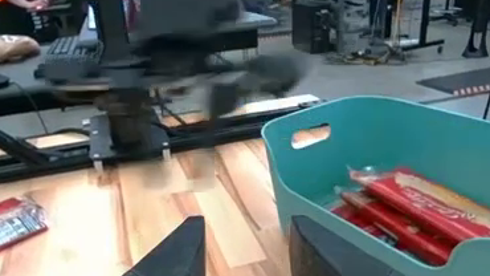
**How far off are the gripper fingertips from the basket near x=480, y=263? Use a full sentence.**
The distance from the fingertips to the basket near x=480, y=263 is 22.7 centimeters.

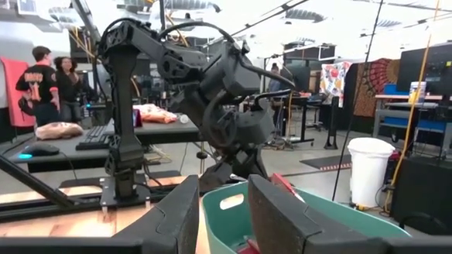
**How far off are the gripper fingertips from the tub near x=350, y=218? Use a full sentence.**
The distance from the fingertips to the tub near x=350, y=218 is 36.1 centimeters.

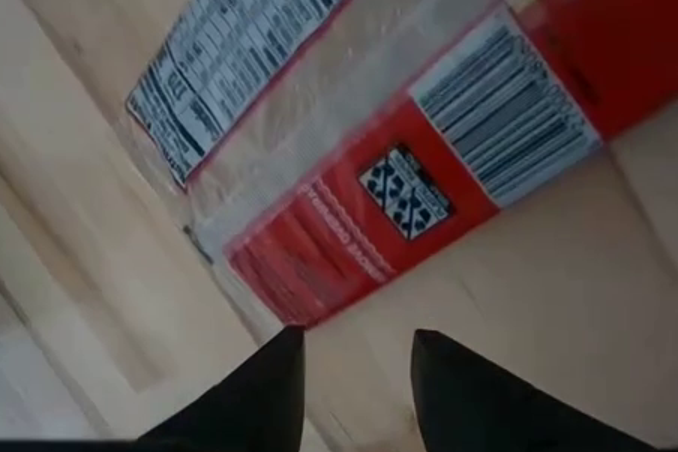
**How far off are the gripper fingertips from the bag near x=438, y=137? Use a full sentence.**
The distance from the fingertips to the bag near x=438, y=137 is 6.5 centimeters.

